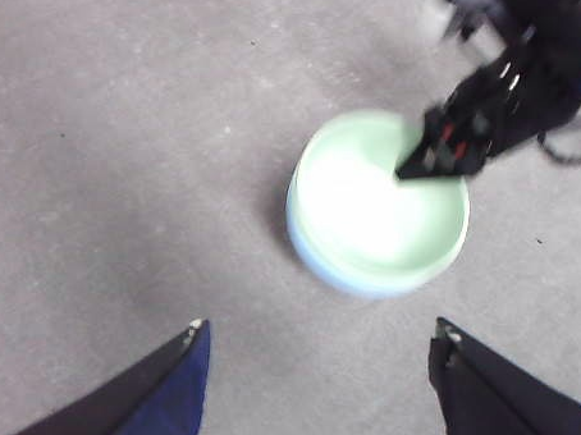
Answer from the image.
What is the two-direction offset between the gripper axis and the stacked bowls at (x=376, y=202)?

46 millimetres right, 84 millimetres down.

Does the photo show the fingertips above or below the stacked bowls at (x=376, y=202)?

Below.

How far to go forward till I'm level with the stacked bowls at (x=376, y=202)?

Around 348 millimetres.

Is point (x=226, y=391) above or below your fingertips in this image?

Below.

